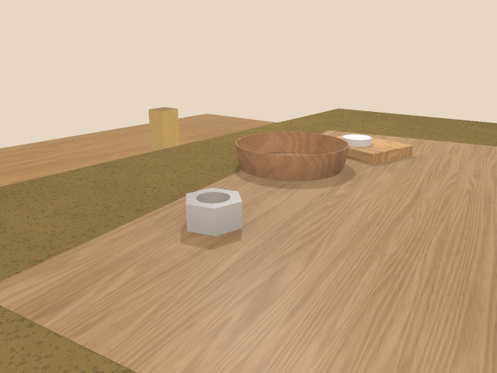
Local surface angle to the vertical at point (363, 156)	0 deg
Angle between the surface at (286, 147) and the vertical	15 deg
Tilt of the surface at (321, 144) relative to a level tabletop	80 deg
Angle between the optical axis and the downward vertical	72 deg
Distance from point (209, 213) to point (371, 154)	0.24 m
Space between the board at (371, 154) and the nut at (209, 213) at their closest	0.21 m
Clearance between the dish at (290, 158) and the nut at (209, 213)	0.09 m
